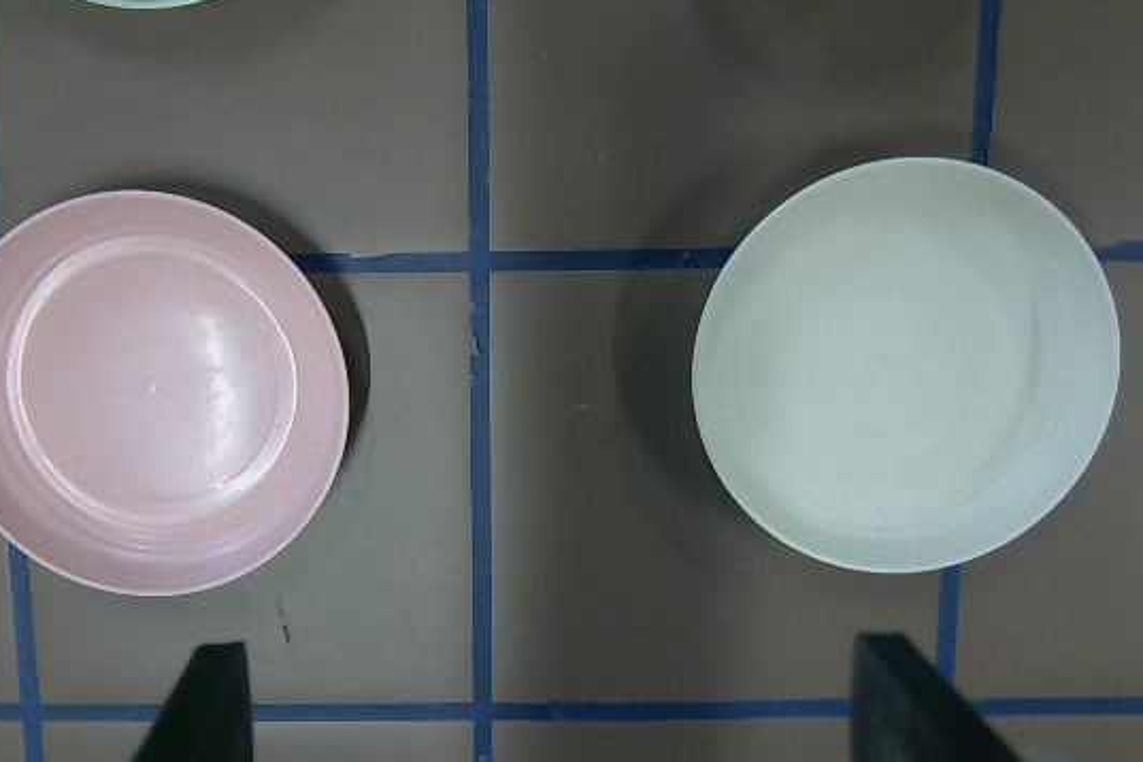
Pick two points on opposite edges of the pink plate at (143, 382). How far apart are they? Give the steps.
Physical size ~ 20.0 cm
Edge pixels: (143, 192), (143, 592)
Size in pixels = 592 - 192 = 400 px
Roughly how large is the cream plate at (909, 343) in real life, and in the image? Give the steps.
Physical size ~ 19.8 cm
Edge pixels: (754, 518), (1058, 214)
Size in pixels = sqrt((1058 - 754)**2 + (518 - 214)**2) = 430 px
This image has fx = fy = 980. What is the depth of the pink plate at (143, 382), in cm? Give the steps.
Depth = focal length * physical size / size in pixels = 980 * 20.0 / 400 = 49.0 cm
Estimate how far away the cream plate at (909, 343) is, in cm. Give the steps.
Depth = focal length * physical size / size in pixels = 980 * 19.8 / 430 = 45.1 cm
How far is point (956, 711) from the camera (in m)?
0.12
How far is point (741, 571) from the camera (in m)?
0.51
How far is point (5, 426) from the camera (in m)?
0.49
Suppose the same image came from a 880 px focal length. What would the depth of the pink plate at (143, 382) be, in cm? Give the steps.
Depth = focal length * physical size / size in pixels = 880 * 20.0 / 400 = 44.0 cm
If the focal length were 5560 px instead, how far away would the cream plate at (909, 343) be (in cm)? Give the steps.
Depth = focal length * physical size / size in pixels = 5560 * 19.8 / 430 = 256.0 cm
